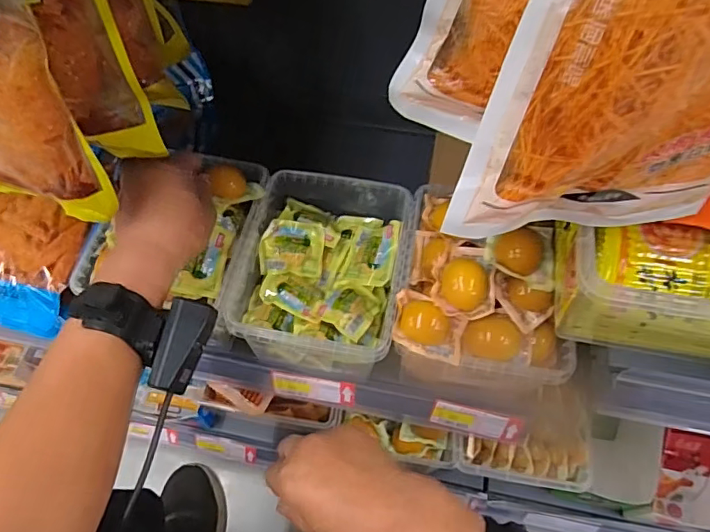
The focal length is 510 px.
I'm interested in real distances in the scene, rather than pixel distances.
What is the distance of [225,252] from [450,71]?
27.7 centimetres

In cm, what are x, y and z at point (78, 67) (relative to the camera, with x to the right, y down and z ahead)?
(-19.2, -13.8, 34.6)

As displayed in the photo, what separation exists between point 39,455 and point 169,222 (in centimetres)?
18.8

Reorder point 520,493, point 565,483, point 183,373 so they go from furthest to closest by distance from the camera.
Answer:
point 520,493, point 565,483, point 183,373

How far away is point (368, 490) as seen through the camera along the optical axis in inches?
13.51

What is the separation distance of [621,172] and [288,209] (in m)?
0.360

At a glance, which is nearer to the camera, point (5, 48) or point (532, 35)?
point (532, 35)

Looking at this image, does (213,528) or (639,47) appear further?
(213,528)

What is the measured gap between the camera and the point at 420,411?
2.029 feet

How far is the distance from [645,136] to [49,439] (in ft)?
1.192

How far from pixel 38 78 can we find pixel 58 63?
0.190 feet

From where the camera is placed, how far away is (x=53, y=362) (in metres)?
0.331

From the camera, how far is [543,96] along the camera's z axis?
22.1cm

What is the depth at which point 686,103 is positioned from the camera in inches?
8.59

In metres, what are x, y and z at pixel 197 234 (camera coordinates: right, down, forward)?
(-0.132, -0.027, 0.423)

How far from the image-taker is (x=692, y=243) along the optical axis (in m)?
0.364

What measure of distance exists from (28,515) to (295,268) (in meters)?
0.314

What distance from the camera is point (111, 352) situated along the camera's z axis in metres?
0.345

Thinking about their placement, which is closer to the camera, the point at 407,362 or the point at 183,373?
the point at 183,373

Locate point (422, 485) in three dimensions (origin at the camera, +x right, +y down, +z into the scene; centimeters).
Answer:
(4.4, 14.7, 34.4)

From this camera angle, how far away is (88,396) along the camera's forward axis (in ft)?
1.073

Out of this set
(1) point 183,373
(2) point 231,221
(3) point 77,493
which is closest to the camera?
(3) point 77,493

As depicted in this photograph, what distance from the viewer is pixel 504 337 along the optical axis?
1.486 ft
